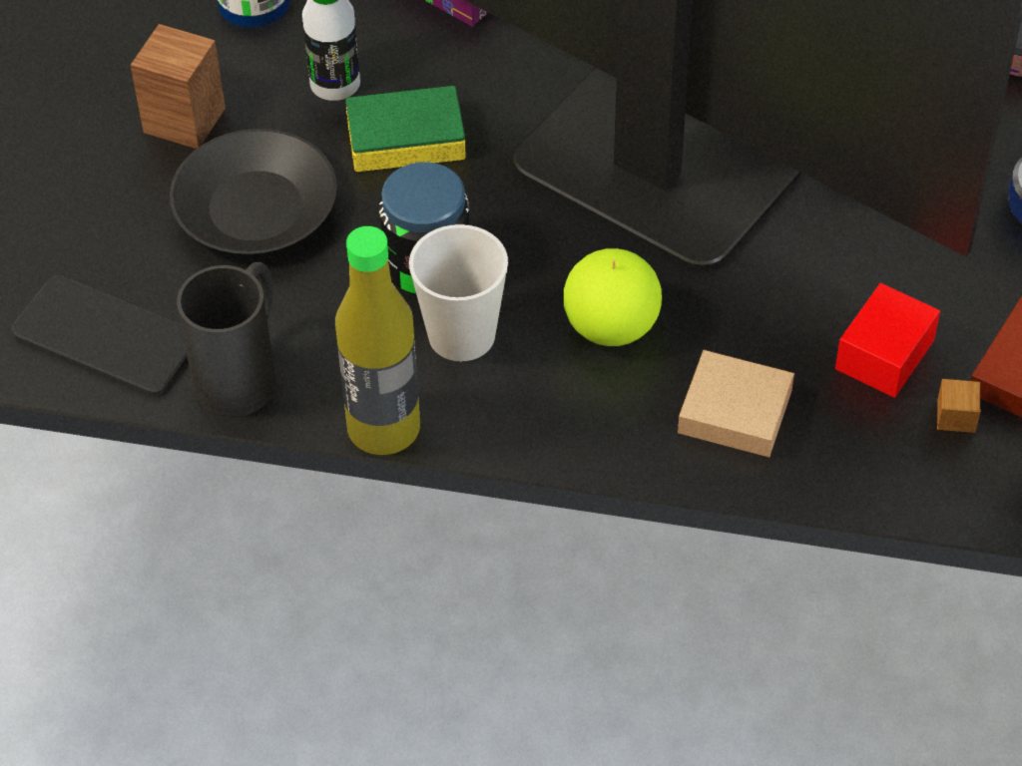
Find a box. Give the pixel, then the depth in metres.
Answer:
[736, 403], 1.942 metres

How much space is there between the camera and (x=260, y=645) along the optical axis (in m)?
2.860

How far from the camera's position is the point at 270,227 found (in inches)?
82.23

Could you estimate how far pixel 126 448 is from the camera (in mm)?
3037

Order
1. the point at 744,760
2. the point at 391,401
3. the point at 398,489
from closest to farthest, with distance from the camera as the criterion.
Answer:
the point at 391,401, the point at 744,760, the point at 398,489

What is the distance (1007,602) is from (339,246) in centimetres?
116.1

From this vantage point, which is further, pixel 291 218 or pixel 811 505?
pixel 291 218

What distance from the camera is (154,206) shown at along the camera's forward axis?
83.08 inches

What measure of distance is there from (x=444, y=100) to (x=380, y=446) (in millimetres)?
369

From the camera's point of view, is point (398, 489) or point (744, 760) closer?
point (744, 760)

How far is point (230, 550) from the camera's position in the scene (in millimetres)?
2943

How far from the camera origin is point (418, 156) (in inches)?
83.66

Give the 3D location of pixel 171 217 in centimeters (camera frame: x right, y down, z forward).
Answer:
(-29.7, -14.5, 210.2)

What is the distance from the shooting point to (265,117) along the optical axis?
217.4cm

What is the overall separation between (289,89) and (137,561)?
92.2 cm

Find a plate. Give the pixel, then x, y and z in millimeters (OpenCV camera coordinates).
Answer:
(253, 191), at (-227, -169, 2115)

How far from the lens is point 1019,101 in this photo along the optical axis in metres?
2.175

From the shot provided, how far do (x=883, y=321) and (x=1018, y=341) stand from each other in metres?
0.113

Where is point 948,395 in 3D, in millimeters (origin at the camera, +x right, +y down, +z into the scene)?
(353, 10, 1938)
